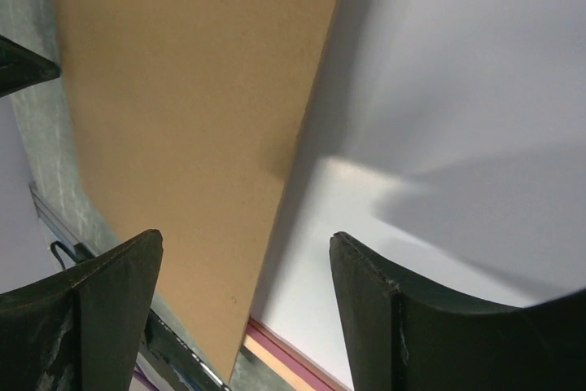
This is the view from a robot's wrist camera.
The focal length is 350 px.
1. The board at pixel (193,122) is how far from the camera?
A. 21.1 cm
B. 11.0 cm
A
2. Compute the lateral displacement of the board at pixel (193,122) from the center of the fingertips.
A. 3.4 cm left
B. 3.4 cm right
A
